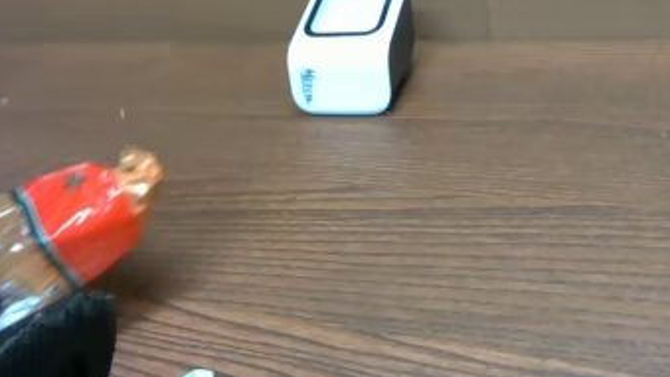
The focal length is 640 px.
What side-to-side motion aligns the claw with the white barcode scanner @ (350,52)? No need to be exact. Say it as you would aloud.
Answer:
fifty-seven millimetres to the left
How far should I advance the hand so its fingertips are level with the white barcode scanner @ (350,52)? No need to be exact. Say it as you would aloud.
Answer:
four hundred fourteen millimetres
